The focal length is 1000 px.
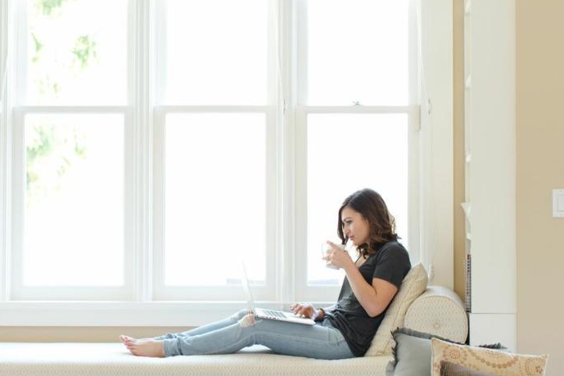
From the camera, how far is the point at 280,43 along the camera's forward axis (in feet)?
14.2

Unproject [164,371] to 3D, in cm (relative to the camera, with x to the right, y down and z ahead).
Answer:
(-43, 68, 368)

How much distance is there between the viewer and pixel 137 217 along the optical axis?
4.32 meters

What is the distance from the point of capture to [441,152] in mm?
4341

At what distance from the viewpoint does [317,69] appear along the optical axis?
4.40 m

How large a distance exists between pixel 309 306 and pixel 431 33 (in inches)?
51.6

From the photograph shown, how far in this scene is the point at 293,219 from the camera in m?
4.34

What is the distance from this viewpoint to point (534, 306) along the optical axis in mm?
3980

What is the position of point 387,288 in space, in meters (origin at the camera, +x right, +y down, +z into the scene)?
(0.40, 0.38, 3.82)

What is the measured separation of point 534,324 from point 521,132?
749 millimetres

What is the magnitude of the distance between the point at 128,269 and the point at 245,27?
1.19 meters

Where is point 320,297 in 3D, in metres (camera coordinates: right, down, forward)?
(0.17, 0.48, 4.38)

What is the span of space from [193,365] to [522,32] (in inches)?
71.5

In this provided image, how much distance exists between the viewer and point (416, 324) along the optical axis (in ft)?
12.6

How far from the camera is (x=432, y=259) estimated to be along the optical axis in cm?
432

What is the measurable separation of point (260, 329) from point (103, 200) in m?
1.01

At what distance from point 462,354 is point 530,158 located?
4.57 ft

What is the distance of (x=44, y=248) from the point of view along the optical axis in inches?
171
